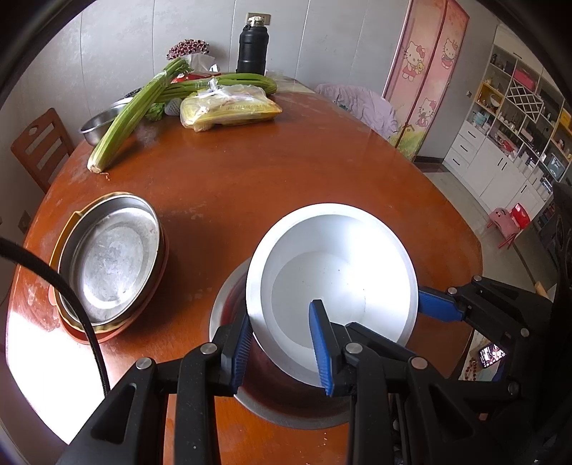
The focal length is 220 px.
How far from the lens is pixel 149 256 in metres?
0.174

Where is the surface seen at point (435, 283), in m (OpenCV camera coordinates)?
(0.199, 0.043, 0.235)

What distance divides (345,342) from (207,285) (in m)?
0.153

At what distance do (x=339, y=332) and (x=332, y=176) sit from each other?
291mm

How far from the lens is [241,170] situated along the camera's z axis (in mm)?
313

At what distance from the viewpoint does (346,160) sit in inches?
14.72

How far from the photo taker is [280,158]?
0.344 metres

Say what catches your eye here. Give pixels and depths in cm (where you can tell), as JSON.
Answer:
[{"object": "white bowl", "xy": [333, 275], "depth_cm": 16.3}, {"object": "wooden chair", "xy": [39, 147]}, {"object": "black flask", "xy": [252, 50]}, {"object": "clothes-draped chair", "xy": [361, 104], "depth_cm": 109.4}, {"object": "bagged yellow package", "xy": [229, 109], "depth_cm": 37.0}, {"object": "small steel bowl", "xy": [100, 123]}]

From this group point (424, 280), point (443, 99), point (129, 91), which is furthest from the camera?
point (443, 99)

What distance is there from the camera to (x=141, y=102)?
313 mm

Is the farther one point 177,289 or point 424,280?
point 424,280

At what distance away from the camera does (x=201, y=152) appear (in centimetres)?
33.6

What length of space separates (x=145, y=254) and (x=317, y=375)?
6.91 inches

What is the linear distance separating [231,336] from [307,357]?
0.056 m

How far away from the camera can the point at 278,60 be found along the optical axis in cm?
87.5

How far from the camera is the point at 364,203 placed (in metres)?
0.303

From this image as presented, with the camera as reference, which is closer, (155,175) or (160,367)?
(160,367)

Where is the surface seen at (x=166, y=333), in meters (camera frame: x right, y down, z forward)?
(-0.105, 0.075, 0.167)
